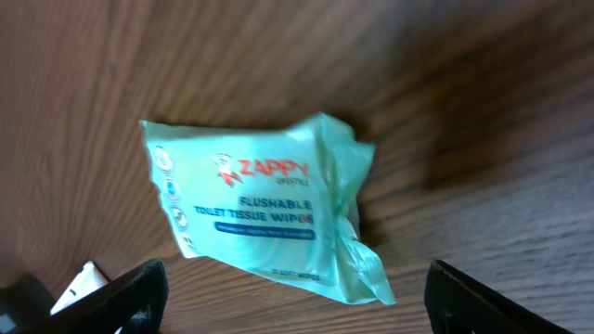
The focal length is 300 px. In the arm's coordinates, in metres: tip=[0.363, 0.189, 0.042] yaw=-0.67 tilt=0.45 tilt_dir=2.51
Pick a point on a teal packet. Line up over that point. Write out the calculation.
Teal packet: pixel (258, 186)
Going straight down, the gripper lands at: (322, 232)
Gap right in the picture ≈ -0.028 m
Gap up in the picture ≈ 0.012 m
Picture right, in the arm's axes = (cos(yaw), sin(yaw)) = (cos(-0.67), sin(-0.67)) = (0.784, -0.621)
Picture up, in the arm's axes = (-sin(yaw), cos(yaw)) = (0.621, 0.784)
Move = gap right · picture right + gap up · picture up = -0.028 · (0.784, -0.621) + 0.012 · (0.621, 0.784) = (-0.015, 0.027) m
Target = tip + move = (0.363, 0.189) + (-0.015, 0.027) = (0.348, 0.216) m
Length of the move = √((-0.015)² + 0.027²) = 0.031 m
Lined up before the move (within 0.02 m)? 0.031 ≥ 0.02, so no
